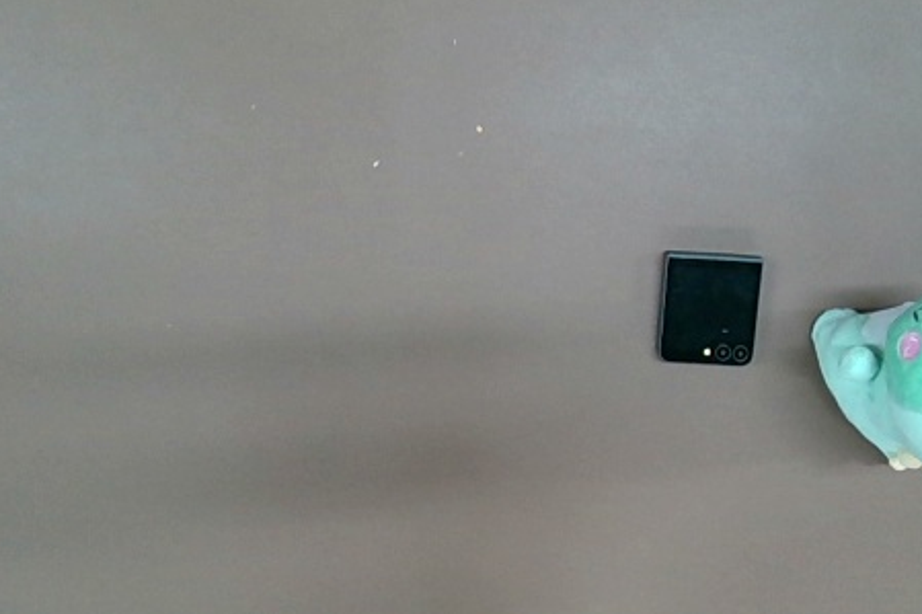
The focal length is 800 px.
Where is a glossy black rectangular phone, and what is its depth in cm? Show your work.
Location: (709, 288)
Endpoints: (706, 362), (714, 253)
Apparent size = √((714 − 706)² + (362 − 253)²) = 109 px
Actual size ≈ 8.3 cm
Distance from the camera = focal length × actual size / apparent size = 800 × 8.3 / 109 = 60.9 cm
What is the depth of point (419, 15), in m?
0.57
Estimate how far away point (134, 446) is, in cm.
64.5
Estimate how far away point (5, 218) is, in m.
0.61
